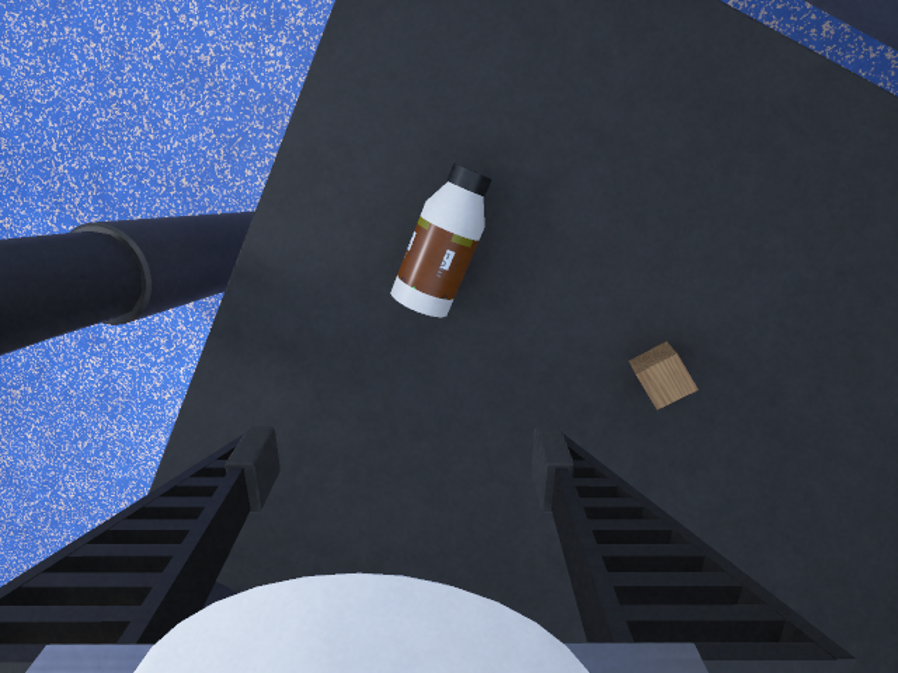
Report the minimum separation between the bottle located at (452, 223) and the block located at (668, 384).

14.7 centimetres

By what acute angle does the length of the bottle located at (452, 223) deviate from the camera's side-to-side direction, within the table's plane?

67 deg

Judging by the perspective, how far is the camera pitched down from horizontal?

72 deg

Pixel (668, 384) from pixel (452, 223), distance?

19.8 centimetres

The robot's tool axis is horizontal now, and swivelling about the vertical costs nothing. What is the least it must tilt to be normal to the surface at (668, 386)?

90 deg

